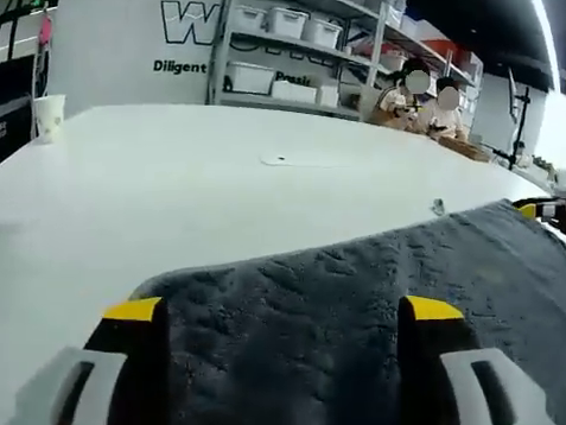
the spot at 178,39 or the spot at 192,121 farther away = The spot at 178,39
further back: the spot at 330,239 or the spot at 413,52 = The spot at 413,52
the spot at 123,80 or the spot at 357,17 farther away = The spot at 357,17
